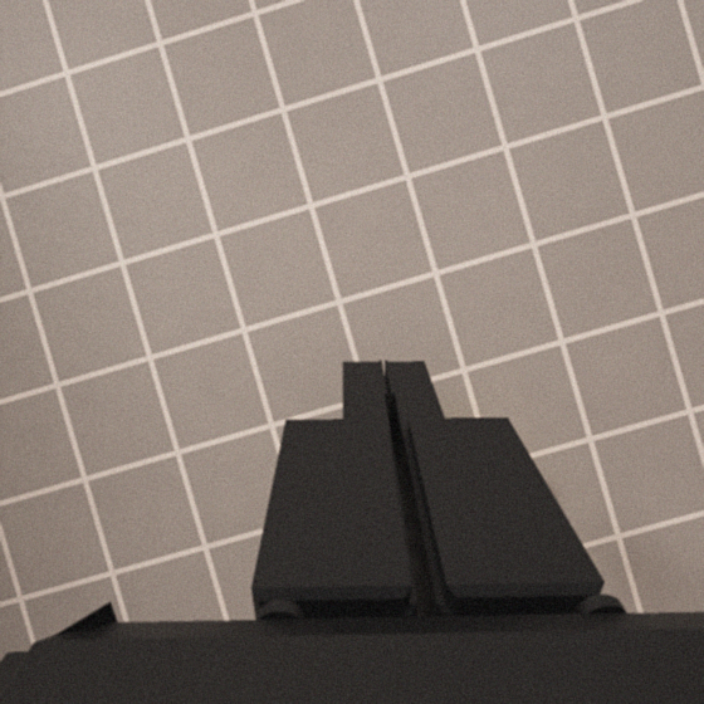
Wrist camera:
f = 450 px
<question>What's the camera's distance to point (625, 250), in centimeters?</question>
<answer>about 21.6 cm</answer>
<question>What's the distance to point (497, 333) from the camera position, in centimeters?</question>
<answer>about 21.9 cm</answer>
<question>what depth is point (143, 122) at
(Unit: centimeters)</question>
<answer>about 22.2 cm</answer>
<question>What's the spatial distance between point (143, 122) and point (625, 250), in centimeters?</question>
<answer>about 24.5 cm</answer>
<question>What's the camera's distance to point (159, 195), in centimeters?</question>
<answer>about 22.3 cm</answer>
